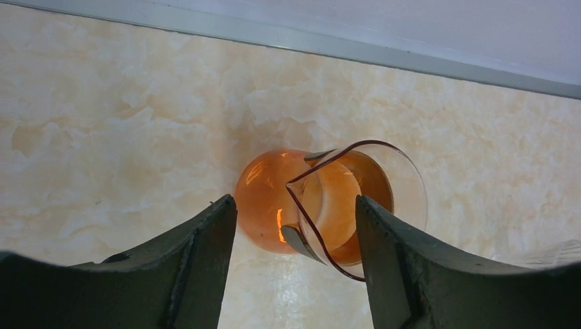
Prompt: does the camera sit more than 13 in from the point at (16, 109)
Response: no

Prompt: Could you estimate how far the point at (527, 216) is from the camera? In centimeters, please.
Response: 42.0

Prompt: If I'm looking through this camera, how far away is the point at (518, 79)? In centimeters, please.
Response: 43.5

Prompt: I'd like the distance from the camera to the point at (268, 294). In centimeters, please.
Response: 25.7

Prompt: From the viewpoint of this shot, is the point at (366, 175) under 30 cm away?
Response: yes

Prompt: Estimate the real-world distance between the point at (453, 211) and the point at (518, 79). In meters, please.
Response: 0.243

